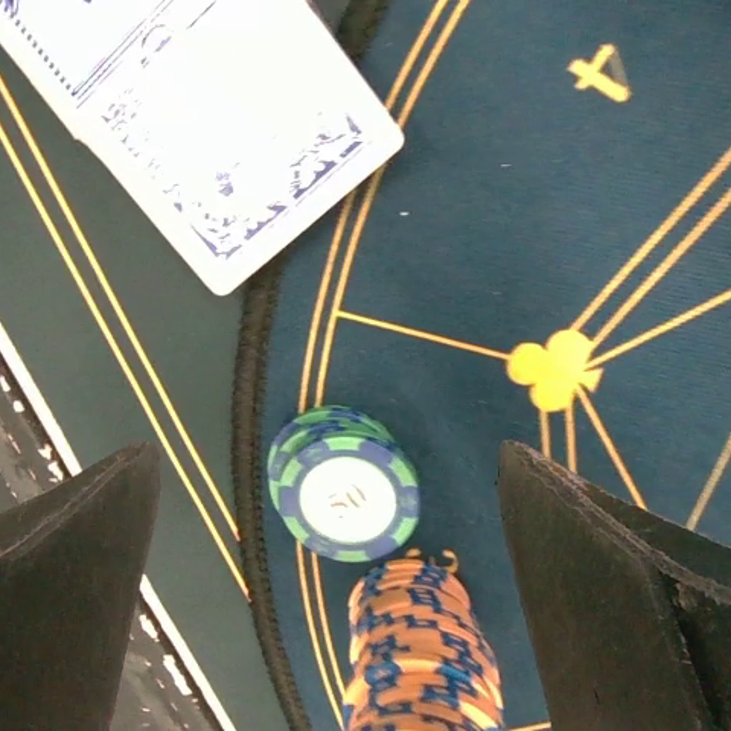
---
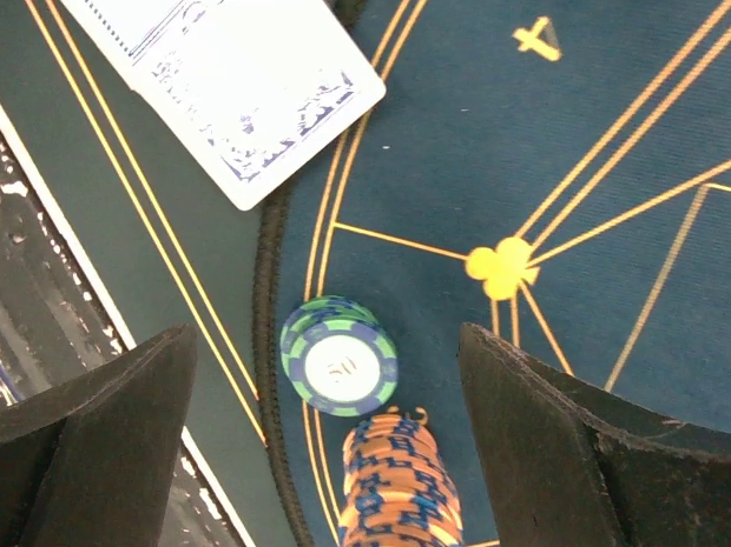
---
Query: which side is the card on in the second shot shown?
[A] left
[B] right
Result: A
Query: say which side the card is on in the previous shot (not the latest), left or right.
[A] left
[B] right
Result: A
